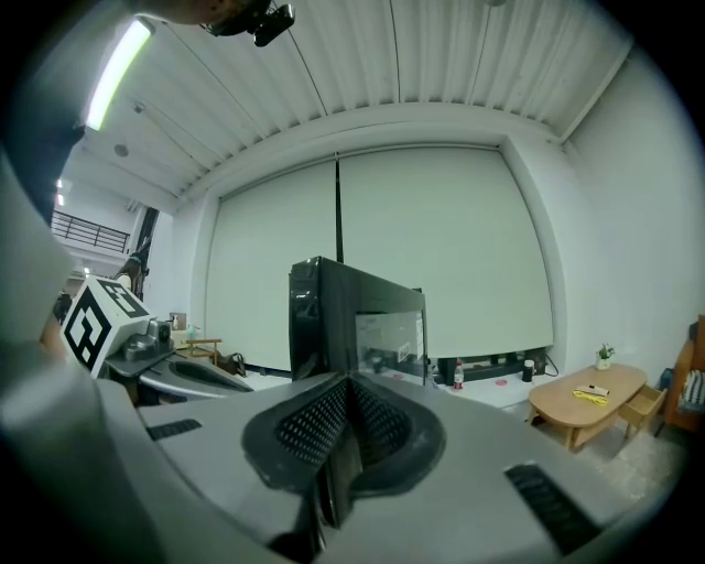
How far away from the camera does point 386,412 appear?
0.243 feet

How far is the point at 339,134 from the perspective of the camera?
1.242 metres

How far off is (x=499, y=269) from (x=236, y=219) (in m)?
2.594

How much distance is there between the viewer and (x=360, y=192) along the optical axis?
135.3 cm

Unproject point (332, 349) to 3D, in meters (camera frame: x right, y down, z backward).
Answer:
(-0.014, 0.044, -0.113)

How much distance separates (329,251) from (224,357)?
1.569 meters

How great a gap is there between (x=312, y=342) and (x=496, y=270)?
1471mm

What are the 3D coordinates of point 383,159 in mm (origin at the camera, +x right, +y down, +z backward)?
(302, -1224, -1345)

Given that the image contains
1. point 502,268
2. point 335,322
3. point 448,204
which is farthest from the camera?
point 448,204

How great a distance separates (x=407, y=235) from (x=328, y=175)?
3.129 ft

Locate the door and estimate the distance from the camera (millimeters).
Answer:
[354,325], 131 millimeters

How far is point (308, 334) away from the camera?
0.372ft

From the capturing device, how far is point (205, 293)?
5.230ft

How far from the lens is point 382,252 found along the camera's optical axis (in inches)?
49.91

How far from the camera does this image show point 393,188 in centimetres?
129.5

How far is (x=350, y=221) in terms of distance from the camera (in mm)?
1349

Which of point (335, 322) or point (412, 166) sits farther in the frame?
point (412, 166)

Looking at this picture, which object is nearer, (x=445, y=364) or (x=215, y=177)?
(x=445, y=364)
